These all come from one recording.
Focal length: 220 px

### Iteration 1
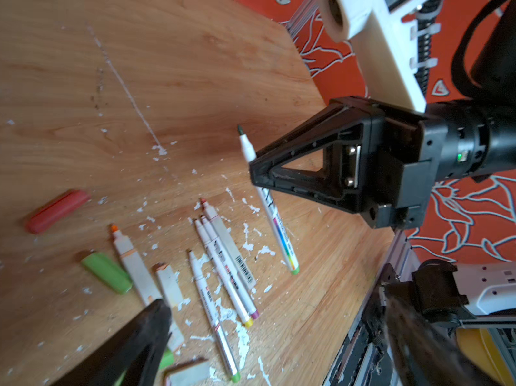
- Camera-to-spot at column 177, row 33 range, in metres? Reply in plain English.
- Looking through the camera, the spot at column 177, row 33 is about 0.370 m away.
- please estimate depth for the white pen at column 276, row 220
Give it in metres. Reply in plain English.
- In this image, the depth of the white pen at column 276, row 220 is roughly 0.173 m.
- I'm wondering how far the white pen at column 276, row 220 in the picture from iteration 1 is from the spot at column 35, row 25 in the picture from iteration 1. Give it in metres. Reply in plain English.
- The actual distance between the spot at column 35, row 25 in the picture from iteration 1 and the white pen at column 276, row 220 in the picture from iteration 1 is close to 0.317 m.

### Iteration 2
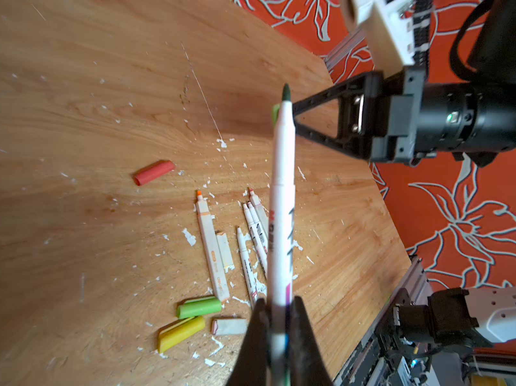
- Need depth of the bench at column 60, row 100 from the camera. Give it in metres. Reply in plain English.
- The bench at column 60, row 100 is at a depth of 0.222 m.

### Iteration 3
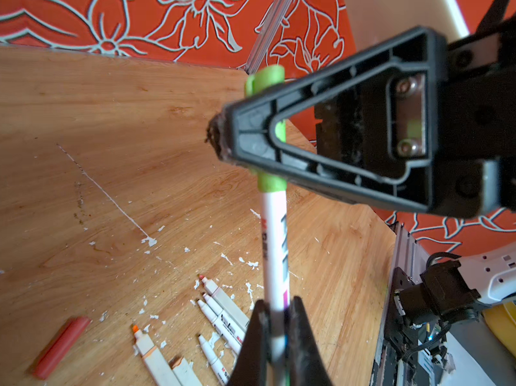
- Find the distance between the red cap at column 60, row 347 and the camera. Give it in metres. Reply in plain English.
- Along the camera's viewing axis, the red cap at column 60, row 347 is 0.200 m out.
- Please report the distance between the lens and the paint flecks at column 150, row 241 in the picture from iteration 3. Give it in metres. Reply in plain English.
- The scene depth at the paint flecks at column 150, row 241 in the picture from iteration 3 is 0.289 m.
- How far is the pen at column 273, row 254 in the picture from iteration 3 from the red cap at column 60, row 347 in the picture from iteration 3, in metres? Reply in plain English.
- Going straight from the pen at column 273, row 254 in the picture from iteration 3 to the red cap at column 60, row 347 in the picture from iteration 3 covers 0.229 m.
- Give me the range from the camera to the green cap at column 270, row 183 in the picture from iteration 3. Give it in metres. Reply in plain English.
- The range from the camera to the green cap at column 270, row 183 in the picture from iteration 3 is 0.078 m.
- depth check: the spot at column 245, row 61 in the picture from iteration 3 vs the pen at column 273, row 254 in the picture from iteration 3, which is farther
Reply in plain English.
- As for the spot at column 245, row 61 in the picture from iteration 3 and the pen at column 273, row 254 in the picture from iteration 3, the farther away is the spot at column 245, row 61 in the picture from iteration 3.
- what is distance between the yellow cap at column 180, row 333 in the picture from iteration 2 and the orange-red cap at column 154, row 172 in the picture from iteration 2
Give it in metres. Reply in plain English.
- The real-world distance between the yellow cap at column 180, row 333 in the picture from iteration 2 and the orange-red cap at column 154, row 172 in the picture from iteration 2 is approximately 0.150 m.
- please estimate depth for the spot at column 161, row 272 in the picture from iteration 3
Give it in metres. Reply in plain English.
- The distance from the camera to the spot at column 161, row 272 in the picture from iteration 3 is 0.275 m.
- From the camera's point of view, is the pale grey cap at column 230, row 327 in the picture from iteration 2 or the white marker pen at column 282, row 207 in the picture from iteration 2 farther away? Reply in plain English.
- When the white marker pen at column 282, row 207 in the picture from iteration 2 and the pale grey cap at column 230, row 327 in the picture from iteration 2 are compared by camera distance, the farther is the pale grey cap.
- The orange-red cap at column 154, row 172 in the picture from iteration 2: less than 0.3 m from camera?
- Yes
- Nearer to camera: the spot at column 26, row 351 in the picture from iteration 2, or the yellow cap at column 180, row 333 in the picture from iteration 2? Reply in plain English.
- From the camera's viewpoint, the closer of the spot at column 26, row 351 in the picture from iteration 2 and the yellow cap at column 180, row 333 in the picture from iteration 2 is the spot at column 26, row 351 in the picture from iteration 2.
